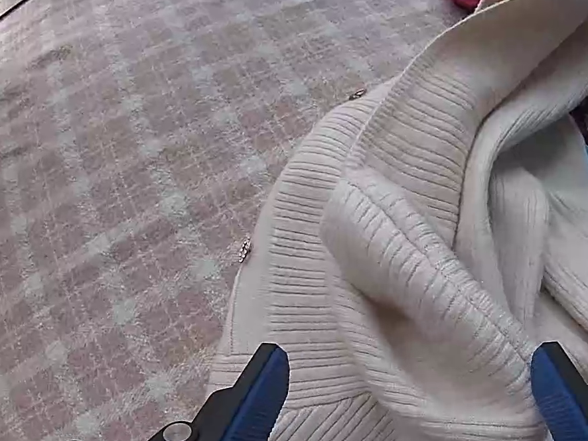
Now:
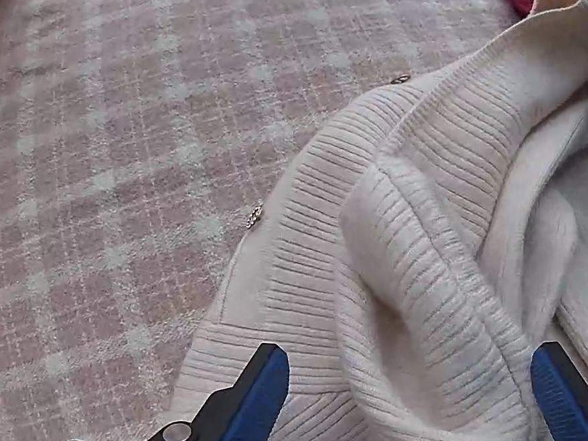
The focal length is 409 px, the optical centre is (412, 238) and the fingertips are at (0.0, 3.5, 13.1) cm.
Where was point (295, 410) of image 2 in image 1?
[317, 421]
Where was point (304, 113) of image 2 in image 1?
[272, 144]
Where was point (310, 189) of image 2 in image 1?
[291, 215]
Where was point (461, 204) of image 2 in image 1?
[427, 203]
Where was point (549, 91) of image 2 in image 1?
[502, 78]
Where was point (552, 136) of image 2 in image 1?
[509, 121]
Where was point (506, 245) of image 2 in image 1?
[477, 232]
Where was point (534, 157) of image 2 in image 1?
[493, 144]
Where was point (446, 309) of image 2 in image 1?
[430, 293]
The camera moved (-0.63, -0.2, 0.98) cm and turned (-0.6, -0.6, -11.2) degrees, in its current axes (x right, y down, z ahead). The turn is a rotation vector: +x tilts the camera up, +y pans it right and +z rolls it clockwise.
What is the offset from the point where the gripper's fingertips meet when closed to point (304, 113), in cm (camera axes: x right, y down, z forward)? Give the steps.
In image 1: (272, 144)
Lens distortion: small
Without the rotation = (272, 144) rotated by (0.6, 0.6, 11.2) degrees = (298, 115)
Shift in x = 298 - 304 = -6 px, too small to triangulate
Depth ~ 19.8 cm
Right of the camera ~ -5.6 cm
Down from the camera ~ -6.5 cm
From the fingertips = (right, down, depth) - fingertips = (-5.6, -6.5, 19.8) - (0.0, 3.5, 13.1) = (-5.6, -10.0, 6.7) cm
Between the fingers? no
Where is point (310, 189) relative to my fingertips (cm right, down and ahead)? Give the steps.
In image 1: (291, 215)
Lens distortion: small
Without the rotation = (291, 215) rotated by (0.6, 0.6, 11.2) degrees = (303, 188)
Shift in x = 303 - 310 = -7 px, too small to triangulate
Depth ~ 15.6 cm
Right of the camera = (x - centre x) * depth / focal length = (310 - 412) * 15.6 / 409 = -3.9 cm
Down from the camera = (y - centre y) * depth / focal length = (189 - 238) * 15.6 / 409 = -1.9 cm
From the fingertips = (right, down, depth) - fingertips = (-3.9, -1.9, 15.6) - (0.0, 3.5, 13.1) = (-3.9, -5.4, 2.5) cm
Between the fingers? no
